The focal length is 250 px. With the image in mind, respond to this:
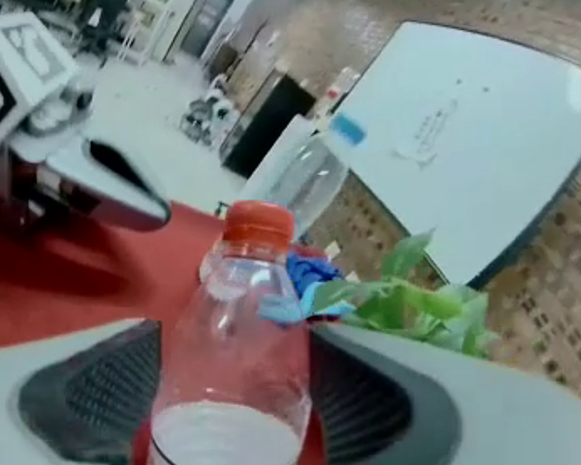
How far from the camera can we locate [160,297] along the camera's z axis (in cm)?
23.0

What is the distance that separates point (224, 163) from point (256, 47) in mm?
2788

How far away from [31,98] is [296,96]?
215.6 centimetres

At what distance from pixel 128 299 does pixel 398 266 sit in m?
0.255

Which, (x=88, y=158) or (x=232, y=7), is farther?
(x=232, y=7)

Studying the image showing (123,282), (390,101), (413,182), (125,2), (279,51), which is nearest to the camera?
(123,282)

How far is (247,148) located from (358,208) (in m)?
1.232

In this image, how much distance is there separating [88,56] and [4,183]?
3.546 m

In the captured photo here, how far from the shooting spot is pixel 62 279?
16.6 cm

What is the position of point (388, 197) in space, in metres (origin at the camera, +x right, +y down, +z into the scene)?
(0.427, -0.144, 1.088)

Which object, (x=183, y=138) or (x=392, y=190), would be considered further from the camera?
(x=183, y=138)

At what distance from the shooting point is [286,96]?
76.13 inches

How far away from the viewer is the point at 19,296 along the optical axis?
12.9 cm

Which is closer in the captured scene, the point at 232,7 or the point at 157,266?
the point at 157,266

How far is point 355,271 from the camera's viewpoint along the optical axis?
1.503m

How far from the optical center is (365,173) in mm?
1205

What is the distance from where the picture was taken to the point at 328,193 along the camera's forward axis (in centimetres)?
22.0

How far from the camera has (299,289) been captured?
1.177ft

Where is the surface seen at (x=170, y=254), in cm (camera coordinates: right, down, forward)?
(-13.8, 2.8, 27.3)

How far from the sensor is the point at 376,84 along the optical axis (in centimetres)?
125.7

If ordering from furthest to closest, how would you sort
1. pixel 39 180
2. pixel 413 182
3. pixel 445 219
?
pixel 413 182, pixel 445 219, pixel 39 180

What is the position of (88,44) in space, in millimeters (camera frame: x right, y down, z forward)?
(-2256, -2156, 1816)

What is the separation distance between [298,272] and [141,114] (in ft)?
8.789
